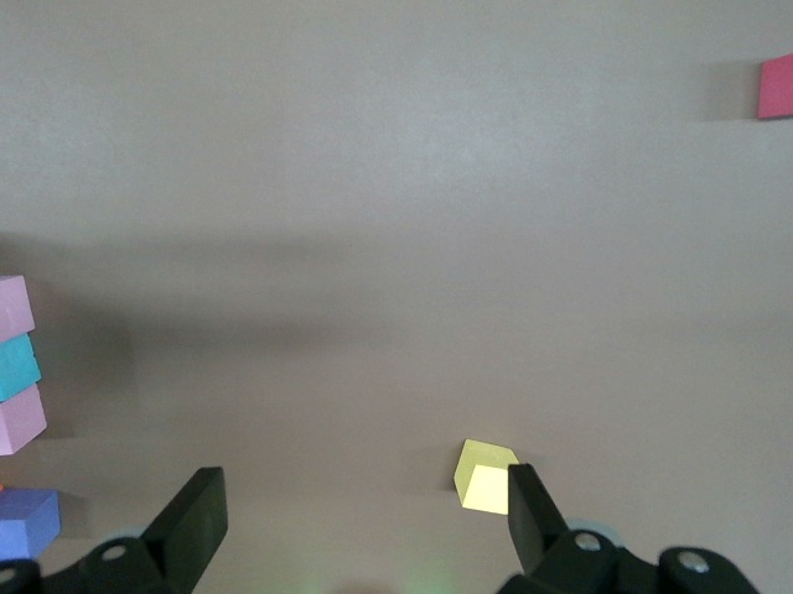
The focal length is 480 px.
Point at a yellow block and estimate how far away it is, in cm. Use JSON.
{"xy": [486, 477], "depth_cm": 56.2}
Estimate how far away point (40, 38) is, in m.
0.476
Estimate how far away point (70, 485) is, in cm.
59.5
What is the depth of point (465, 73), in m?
0.508
